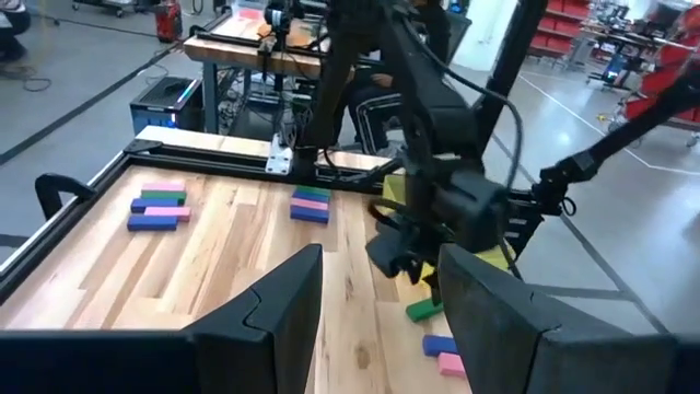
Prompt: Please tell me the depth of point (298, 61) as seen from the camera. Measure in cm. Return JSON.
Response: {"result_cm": 159.1}

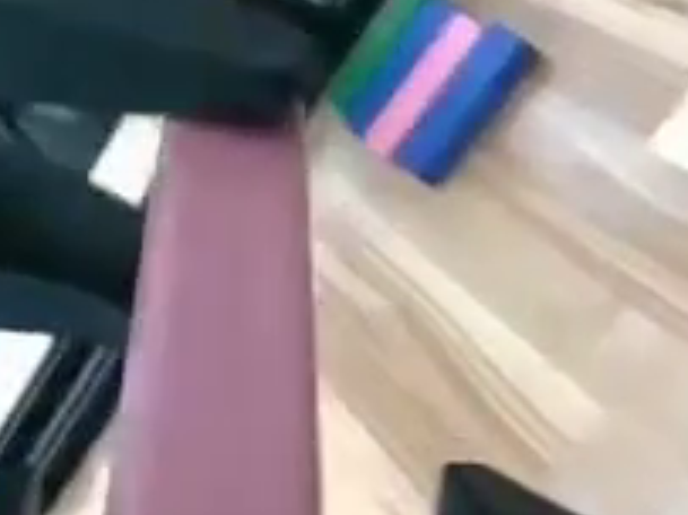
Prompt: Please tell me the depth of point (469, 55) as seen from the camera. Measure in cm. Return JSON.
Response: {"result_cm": 52.2}

